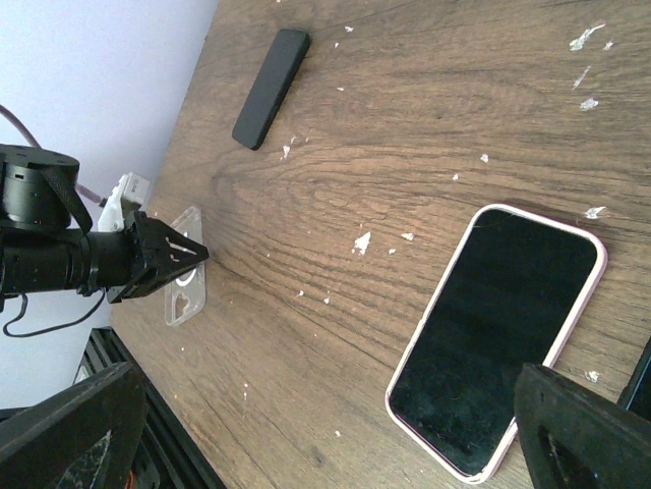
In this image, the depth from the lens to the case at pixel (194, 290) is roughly 49.5 cm.
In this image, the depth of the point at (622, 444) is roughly 6.1 cm.
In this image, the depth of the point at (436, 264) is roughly 27.3 cm.
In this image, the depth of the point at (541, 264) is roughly 21.6 cm.
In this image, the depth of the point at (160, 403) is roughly 49.2 cm.
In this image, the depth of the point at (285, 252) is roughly 39.1 cm.
